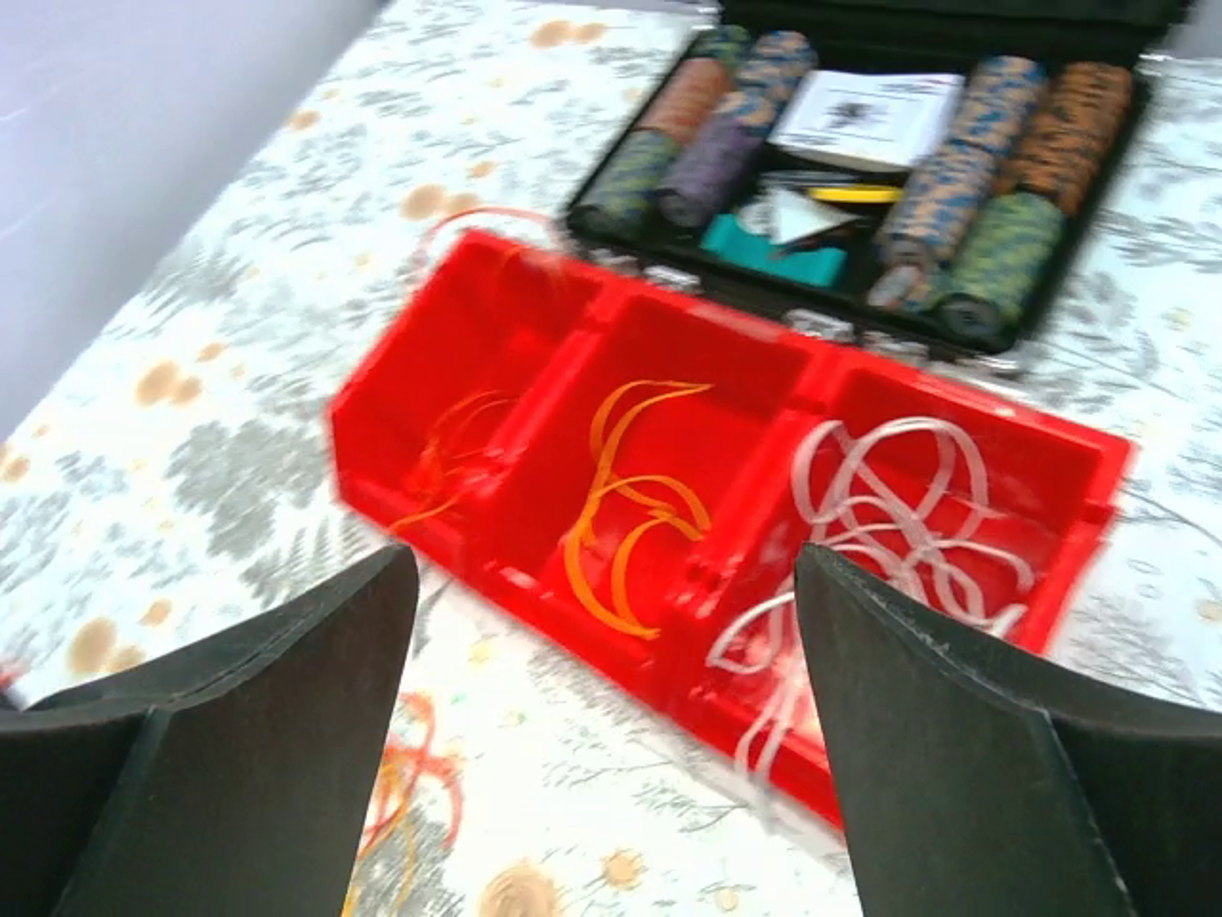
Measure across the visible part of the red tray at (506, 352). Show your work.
Actual size ≈ 18.2 cm
Opposite edges: (641, 699), (768, 323)
Size in the image = √((768 − 641)² + (699 − 323)²) = 397 px
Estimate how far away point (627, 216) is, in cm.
47.3
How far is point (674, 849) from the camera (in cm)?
33.6
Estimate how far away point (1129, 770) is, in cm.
5.4
